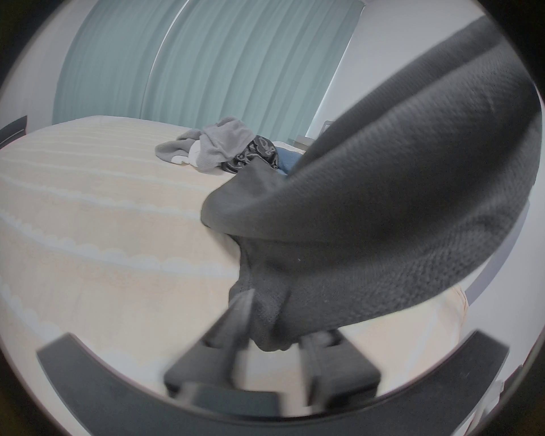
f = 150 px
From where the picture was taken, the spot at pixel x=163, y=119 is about one hundred two centimetres away.
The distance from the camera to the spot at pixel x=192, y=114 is one hundred nine centimetres.
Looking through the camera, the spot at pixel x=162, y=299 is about eight centimetres away.
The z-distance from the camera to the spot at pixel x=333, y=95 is one hundred ten centimetres.
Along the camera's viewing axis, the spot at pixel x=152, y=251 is ten centimetres out.
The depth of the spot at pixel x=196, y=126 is one hundred fifteen centimetres.
